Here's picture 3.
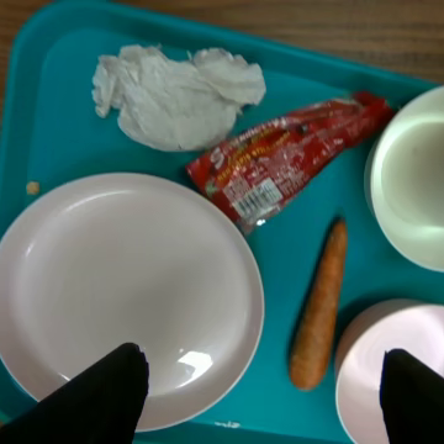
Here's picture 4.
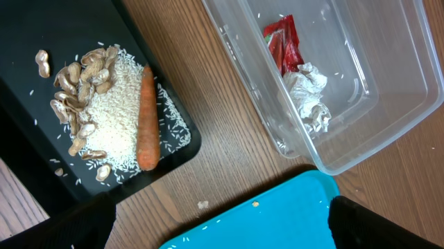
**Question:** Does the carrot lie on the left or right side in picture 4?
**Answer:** Left

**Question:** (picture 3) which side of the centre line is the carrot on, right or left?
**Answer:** Right

